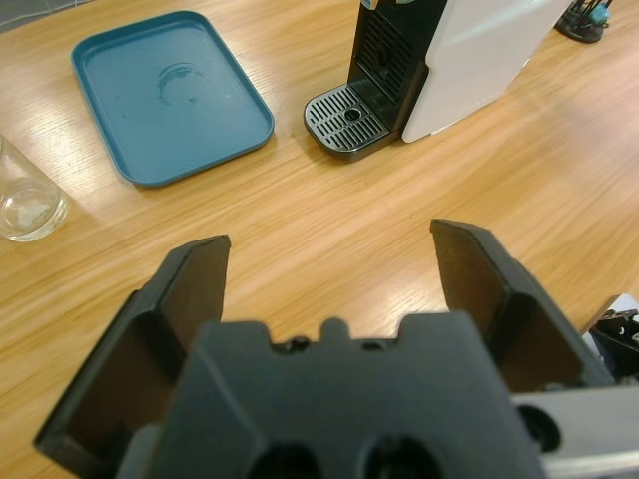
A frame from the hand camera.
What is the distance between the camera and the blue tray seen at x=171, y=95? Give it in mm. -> 341
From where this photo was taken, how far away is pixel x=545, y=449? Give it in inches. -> 1.7
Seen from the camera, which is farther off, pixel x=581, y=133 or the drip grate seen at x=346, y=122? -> pixel x=581, y=133
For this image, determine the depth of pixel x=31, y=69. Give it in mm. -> 335
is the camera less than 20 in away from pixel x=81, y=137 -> yes
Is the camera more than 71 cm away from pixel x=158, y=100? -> no
